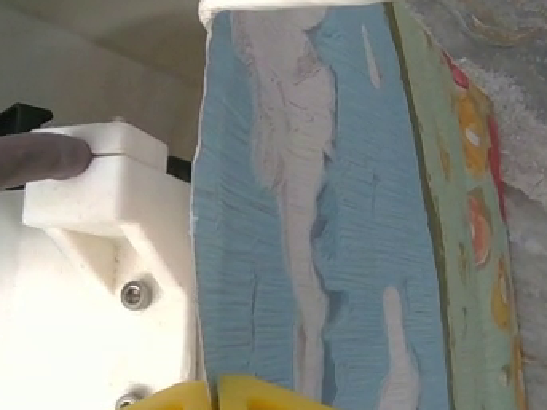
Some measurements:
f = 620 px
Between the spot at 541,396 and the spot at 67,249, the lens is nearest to the spot at 67,249.
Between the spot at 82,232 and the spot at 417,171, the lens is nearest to the spot at 82,232.
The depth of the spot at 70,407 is 0.12 meters.
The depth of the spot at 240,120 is 0.11 meters.
